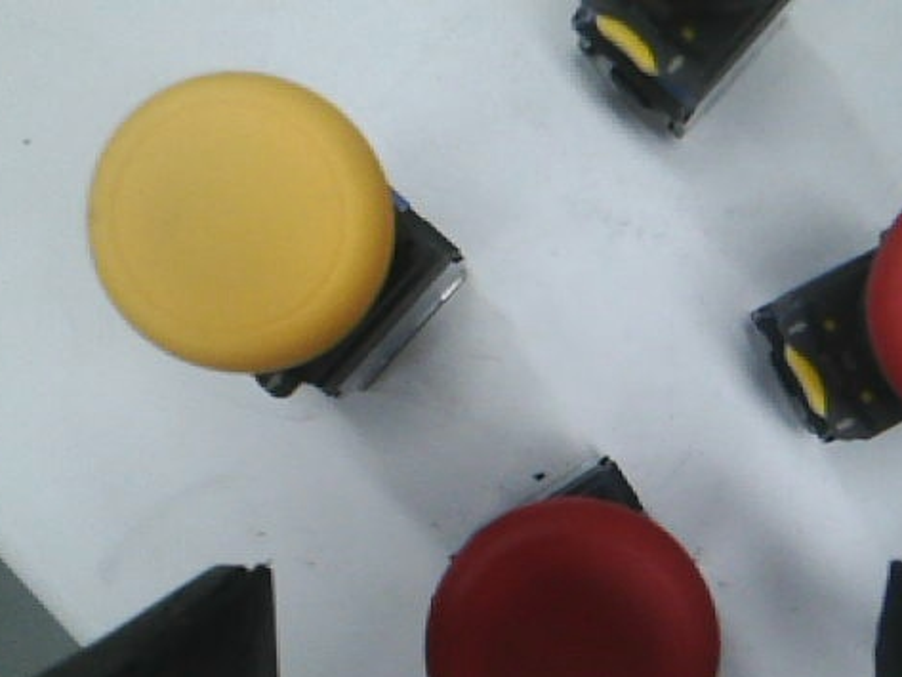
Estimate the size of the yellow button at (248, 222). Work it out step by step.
Real span ≈ 3.7 cm
Opposite edges: (90, 222), (393, 222)
Apparent span = 393 - 90 = 303 px
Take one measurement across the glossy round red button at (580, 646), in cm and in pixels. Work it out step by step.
Real span ≈ 3.8 cm
Opposite edges: (428, 646), (717, 646)
Apparent span = 717 - 428 = 289 px
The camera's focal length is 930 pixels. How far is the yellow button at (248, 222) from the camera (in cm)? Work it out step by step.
Depth = focal length * real span / apparent span = 930 * 3.7 / 303 = 11.4 cm
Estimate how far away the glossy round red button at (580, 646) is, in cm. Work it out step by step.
Depth = focal length * real span / apparent span = 930 * 3.8 / 289 = 12.2 cm
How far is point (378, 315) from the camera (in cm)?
15.8
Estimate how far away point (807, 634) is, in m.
0.196
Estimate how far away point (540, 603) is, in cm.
12.0
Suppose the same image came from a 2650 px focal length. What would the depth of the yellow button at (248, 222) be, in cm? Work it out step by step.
Depth = focal length * real span / apparent span = 2650 * 3.7 / 303 = 32.4 cm
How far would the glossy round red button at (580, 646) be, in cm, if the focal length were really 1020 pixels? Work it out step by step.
Depth = focal length * real span / apparent span = 1020 * 3.8 / 289 = 13.4 cm
